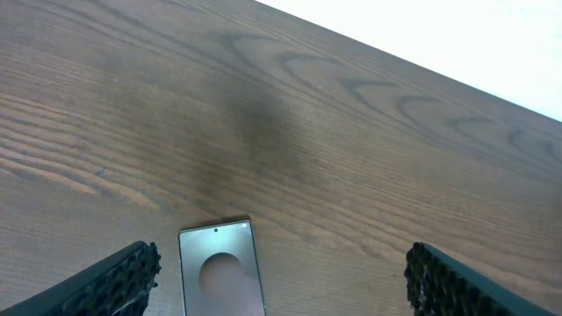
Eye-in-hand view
(1) Find the depth of the surface at (147, 207). Use millimetres. Leave out the unit.
Solution: 297
(2) At what distance from the camera does the surface at (83, 39) appear? Use millimetres. Leave out the unit.
Solution: 343
(3) Does the surface at (167, 247) lie beyond 190 millimetres of the camera? (yes/no)
Solution: yes
(4) Which is nearest the camera out of the surface at (340, 98) and the surface at (515, 164)?
Solution: surface at (340, 98)
(5) How far is the surface at (278, 87) from where the picture was taken? Use millimetres. Leave out the unit.
Solution: 404
